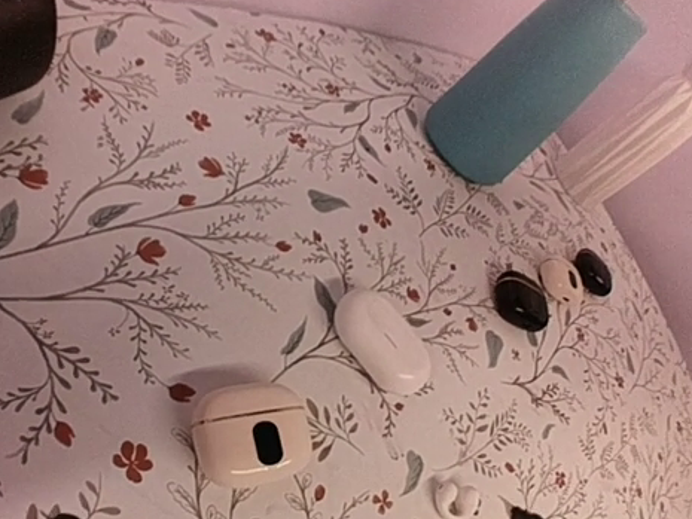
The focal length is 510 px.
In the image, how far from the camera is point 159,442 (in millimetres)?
196

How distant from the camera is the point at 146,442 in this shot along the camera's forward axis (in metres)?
0.193

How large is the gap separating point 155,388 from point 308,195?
167mm

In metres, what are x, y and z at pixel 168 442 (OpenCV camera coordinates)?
(-0.075, 0.078, 0.198)

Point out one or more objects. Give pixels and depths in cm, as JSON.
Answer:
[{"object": "charging case", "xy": [252, 434], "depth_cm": 19.8}]

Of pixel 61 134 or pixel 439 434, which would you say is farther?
pixel 439 434

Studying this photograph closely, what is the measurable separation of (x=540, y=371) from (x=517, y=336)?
1.37 inches

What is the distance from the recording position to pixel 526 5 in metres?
0.607

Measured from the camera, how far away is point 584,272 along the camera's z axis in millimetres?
502

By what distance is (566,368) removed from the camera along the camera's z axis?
40.8 centimetres

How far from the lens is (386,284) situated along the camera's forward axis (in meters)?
0.326

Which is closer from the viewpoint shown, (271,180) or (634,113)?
(271,180)

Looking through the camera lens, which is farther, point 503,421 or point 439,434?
point 503,421

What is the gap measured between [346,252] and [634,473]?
1.158 feet

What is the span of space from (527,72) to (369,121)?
13.9 centimetres

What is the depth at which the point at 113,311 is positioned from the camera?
0.214 metres

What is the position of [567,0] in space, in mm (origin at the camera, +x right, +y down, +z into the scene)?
(177, -203, 341)

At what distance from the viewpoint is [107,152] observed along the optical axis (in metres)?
0.256
